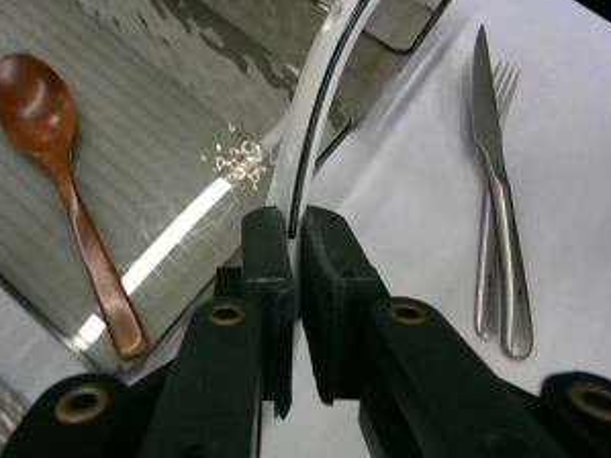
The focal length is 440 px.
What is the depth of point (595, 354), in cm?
26.4
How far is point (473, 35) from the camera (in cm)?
35.4
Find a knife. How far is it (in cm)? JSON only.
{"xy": [515, 340], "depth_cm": 25.4}
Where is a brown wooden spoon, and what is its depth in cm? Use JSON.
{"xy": [35, 105], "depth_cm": 24.2}
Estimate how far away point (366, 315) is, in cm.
7.1
